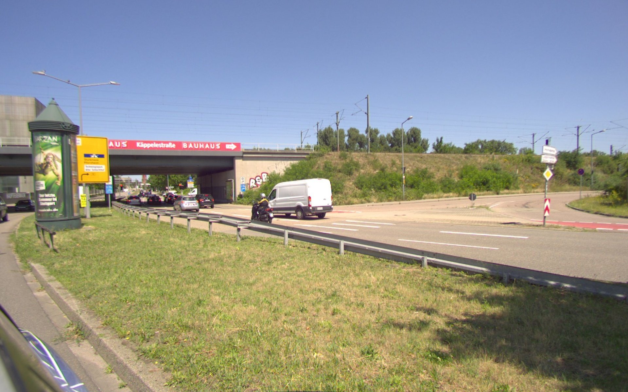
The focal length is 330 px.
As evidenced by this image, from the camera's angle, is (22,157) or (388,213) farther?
(22,157)

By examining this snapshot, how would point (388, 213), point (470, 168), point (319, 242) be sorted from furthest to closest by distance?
point (470, 168) → point (388, 213) → point (319, 242)

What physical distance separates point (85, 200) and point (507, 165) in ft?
186

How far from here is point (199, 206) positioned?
30.4 m

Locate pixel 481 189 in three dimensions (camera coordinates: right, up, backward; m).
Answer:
(22.41, 0.70, -42.32)

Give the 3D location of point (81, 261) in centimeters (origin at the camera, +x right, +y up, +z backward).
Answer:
(-480, -138, -690)

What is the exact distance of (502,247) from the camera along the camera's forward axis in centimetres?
894

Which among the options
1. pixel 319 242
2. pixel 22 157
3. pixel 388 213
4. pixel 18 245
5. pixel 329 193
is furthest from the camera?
pixel 22 157

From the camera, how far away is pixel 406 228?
1468 centimetres

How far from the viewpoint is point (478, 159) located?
2130 inches

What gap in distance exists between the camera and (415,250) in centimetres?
878

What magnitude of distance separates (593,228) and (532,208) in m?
13.5

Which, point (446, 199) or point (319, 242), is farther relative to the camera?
point (446, 199)

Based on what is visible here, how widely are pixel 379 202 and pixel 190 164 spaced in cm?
2439

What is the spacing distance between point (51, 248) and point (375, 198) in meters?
29.9

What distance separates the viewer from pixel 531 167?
5516cm

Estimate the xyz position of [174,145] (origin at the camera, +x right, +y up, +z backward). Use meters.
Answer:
(-16.29, 5.78, -39.49)

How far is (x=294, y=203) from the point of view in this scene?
21.0 m

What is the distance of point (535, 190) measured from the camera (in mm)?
44880

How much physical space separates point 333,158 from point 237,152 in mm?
12848

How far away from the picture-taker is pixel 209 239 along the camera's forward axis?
1041cm

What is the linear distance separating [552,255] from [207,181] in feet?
184

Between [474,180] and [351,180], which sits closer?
[351,180]
